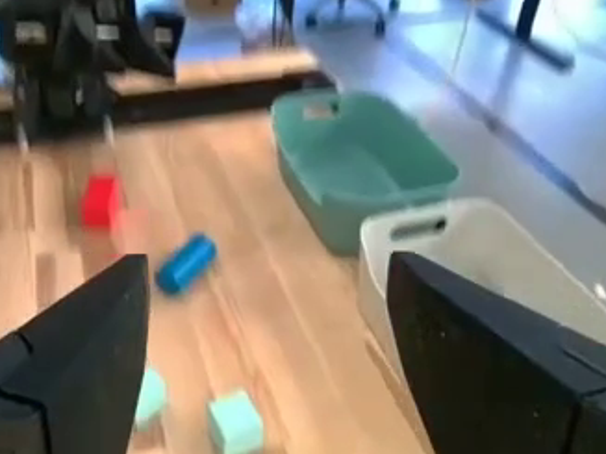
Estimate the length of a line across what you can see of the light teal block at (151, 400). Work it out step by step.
Physical size: about 3.6 cm
Edges: (147, 423), (157, 374)
Size in pixels = sqrt((157 - 147)^2 + (423 - 374)^2) = 50 px
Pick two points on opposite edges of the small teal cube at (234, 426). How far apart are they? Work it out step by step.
Physical size: about 3.8 cm
Edges: (211, 438), (259, 414)
Size in pixels = sqrt((259 - 211)^2 + (438 - 414)^2) = 54 px
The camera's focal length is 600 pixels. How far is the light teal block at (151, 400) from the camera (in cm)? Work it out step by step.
Distance from the camera = focal length * physical size / size in pixels = 600 * 3.6 / 50 = 43.2 cm
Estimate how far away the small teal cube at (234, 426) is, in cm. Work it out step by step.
Distance from the camera = focal length * physical size / size in pixels = 600 * 3.8 / 54 = 42.2 cm
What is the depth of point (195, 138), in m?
0.78
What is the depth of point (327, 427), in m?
0.45
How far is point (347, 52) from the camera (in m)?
3.12
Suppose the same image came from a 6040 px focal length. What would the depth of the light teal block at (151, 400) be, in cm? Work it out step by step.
Distance from the camera = focal length * physical size / size in pixels = 6040 * 3.6 / 50 = 434.9 cm
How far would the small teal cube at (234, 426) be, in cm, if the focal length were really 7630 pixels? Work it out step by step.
Distance from the camera = focal length * physical size / size in pixels = 7630 * 3.8 / 54 = 536.9 cm
